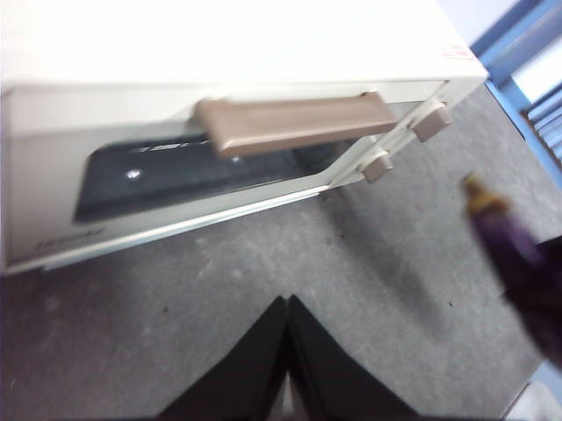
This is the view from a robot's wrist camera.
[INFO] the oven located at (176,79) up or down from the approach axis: up
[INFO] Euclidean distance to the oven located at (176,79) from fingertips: 10.5 centimeters
